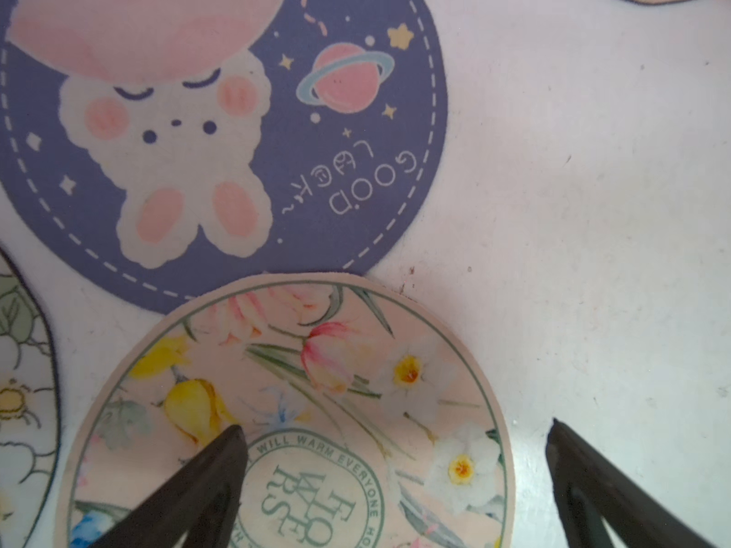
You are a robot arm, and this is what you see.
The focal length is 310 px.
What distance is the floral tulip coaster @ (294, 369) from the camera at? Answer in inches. 5.0 inches
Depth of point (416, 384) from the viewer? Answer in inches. 5.1 inches
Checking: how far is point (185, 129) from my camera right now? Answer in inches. 5.1 inches
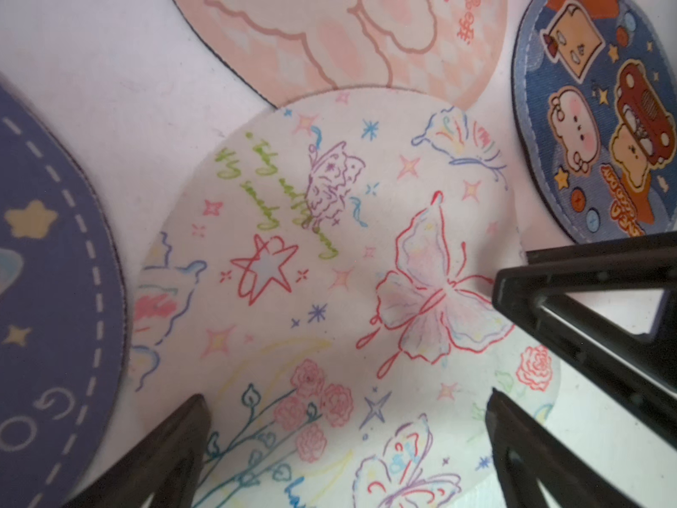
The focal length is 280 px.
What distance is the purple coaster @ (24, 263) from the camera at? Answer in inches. 3.4 inches
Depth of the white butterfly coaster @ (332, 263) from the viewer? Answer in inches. 4.6 inches
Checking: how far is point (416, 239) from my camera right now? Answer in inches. 5.0 inches
